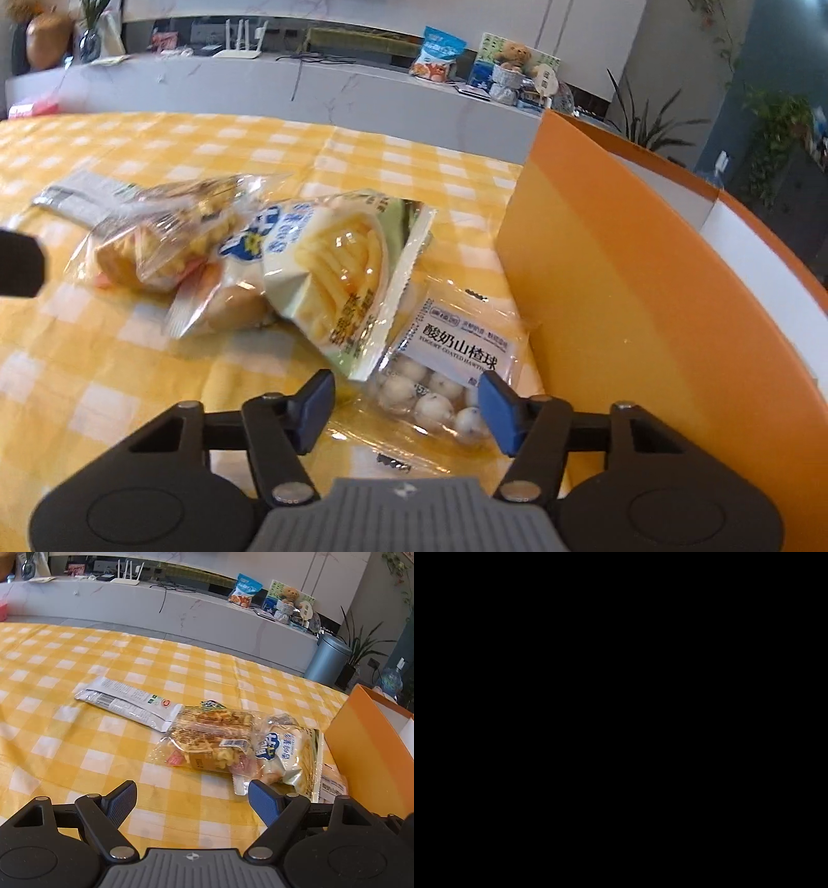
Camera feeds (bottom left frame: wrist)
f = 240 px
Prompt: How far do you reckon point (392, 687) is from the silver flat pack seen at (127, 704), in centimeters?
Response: 243.4 cm

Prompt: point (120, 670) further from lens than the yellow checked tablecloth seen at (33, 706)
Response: yep

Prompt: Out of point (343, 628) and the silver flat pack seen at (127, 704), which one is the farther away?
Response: point (343, 628)

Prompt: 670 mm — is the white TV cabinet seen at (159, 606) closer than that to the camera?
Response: nope

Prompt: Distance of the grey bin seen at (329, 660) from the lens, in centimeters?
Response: 145.4 cm

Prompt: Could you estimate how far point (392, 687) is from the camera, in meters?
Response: 1.756 m

